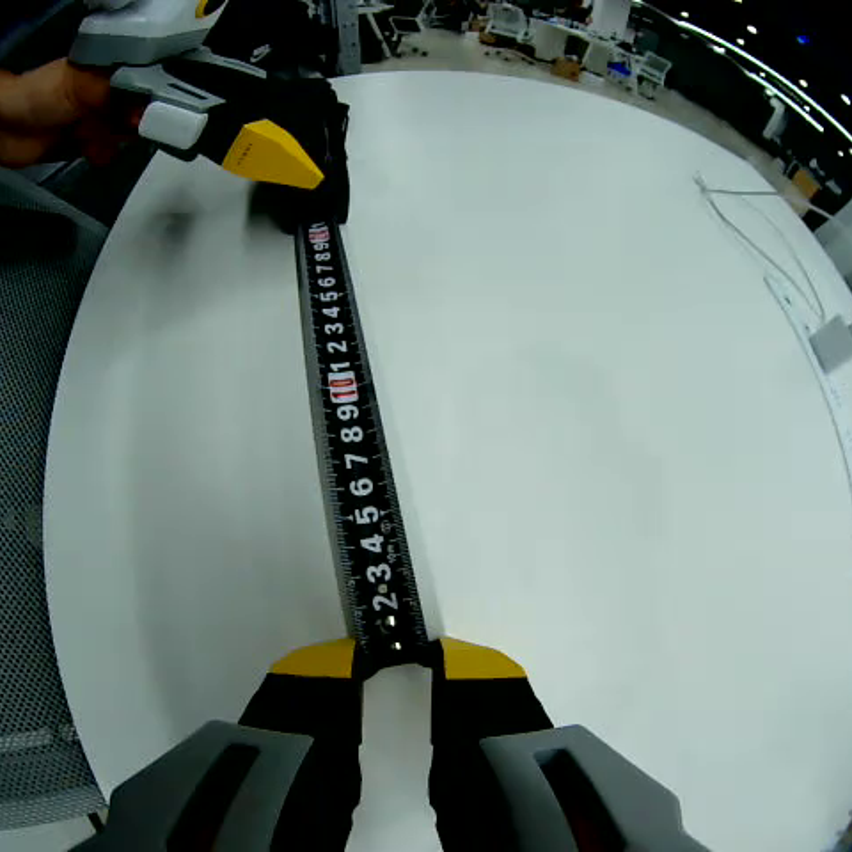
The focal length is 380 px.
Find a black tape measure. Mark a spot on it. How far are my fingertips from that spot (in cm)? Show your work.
Where the fingertips would meet: pixel (411, 621), depth ≈ 12.5 cm
Black tape measure: pixel (361, 497), depth ≈ 12.1 cm
Ahead = object depth − fingertip depth = 12.1 − 12.5 = -0.4 cm
Right of the fingertips ≈ -1.7 cm
Down from the fingertips ≈ -4.6 cm
Distance = √(ahead² + right² + down²) = √((-0.4)² + (-1.7)² + (-4.6)²) = 4.9 cm
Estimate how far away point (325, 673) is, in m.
0.079
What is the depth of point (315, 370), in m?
0.141
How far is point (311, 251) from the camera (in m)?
0.162
